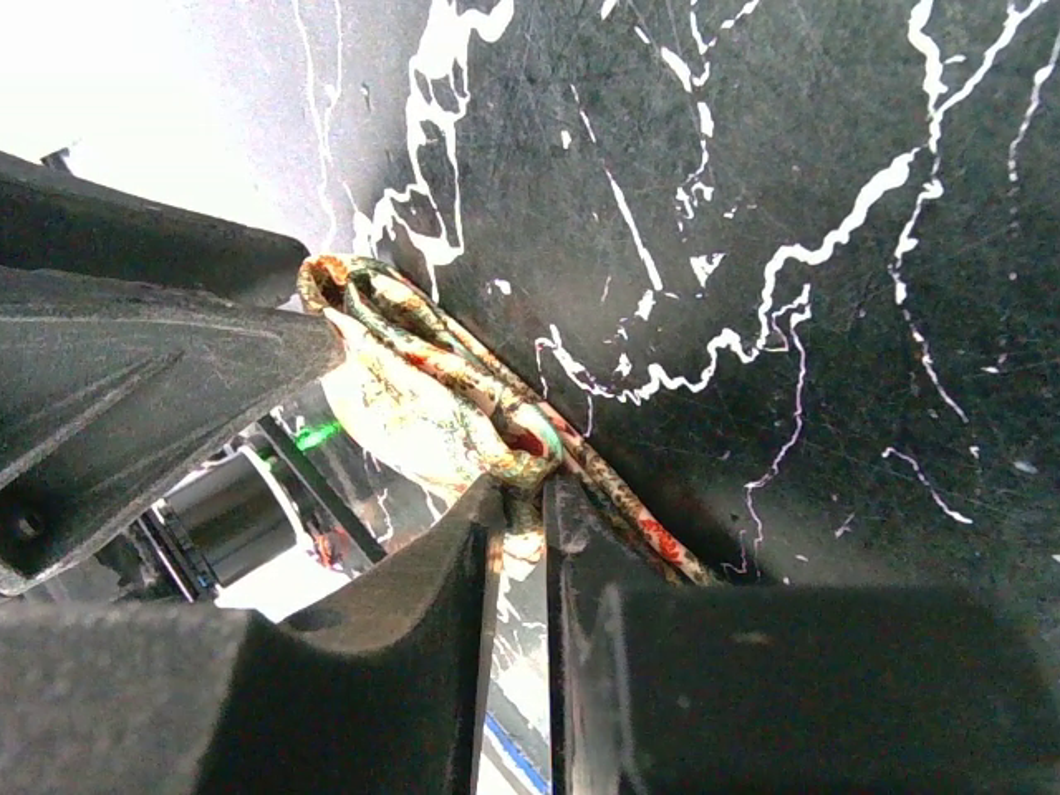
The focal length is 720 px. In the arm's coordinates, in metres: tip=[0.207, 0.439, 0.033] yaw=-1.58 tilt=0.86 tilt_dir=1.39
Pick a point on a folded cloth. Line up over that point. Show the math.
Folded cloth: pixel (436, 408)
Going straight down, the gripper lands at: (519, 489)
Error right in the picture ≈ -0.022 m
Error up in the picture ≈ 0.010 m
Picture right, in the arm's axes = (cos(yaw), sin(yaw)) = (cos(-1.58), sin(-1.58)) = (-0.009, -1.000)
Picture up, in the arm's axes = (-sin(yaw), cos(yaw)) = (1.000, -0.009)
Move = error right * picture right + error up * picture up = -0.022 * (-0.009, -1.000) + 0.010 * (1.000, -0.009) = (0.010, 0.022) m
Goal = tip + move = (0.207, 0.439) + (0.010, 0.022) = (0.217, 0.461) m
Distance to move = sqrt(0.010^2 + 0.022^2) = 0.024 m
Lined up already (within 0.02 m)? 0.024 >= 0.02, so no
